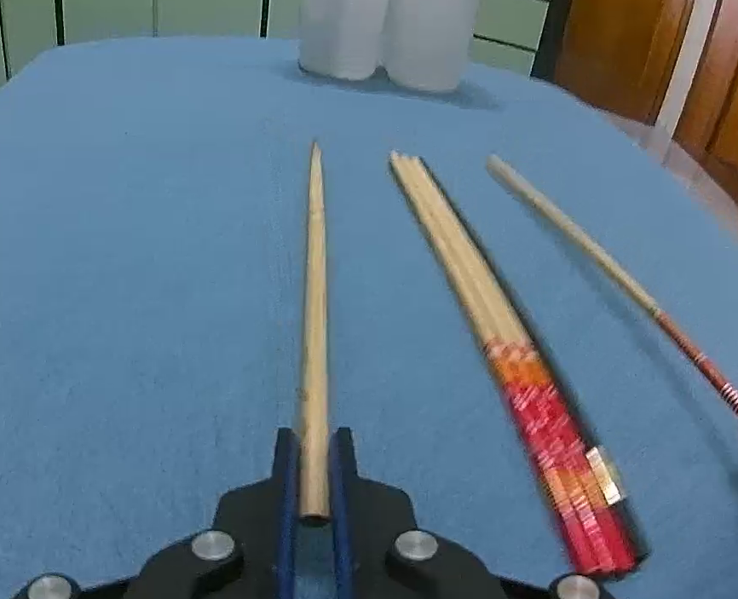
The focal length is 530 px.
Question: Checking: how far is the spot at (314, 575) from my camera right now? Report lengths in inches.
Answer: Close to 4.5 inches.

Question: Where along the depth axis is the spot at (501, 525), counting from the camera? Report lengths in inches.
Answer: Looks like 5.3 inches.

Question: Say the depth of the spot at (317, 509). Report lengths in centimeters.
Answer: The camera is 11.3 centimeters from the spot at (317, 509).

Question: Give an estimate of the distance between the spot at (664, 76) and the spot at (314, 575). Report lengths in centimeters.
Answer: Close to 315.4 centimeters.

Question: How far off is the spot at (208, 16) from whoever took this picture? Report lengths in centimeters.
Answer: 183.2 centimeters or so.

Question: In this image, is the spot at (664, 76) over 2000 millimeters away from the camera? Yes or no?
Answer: yes

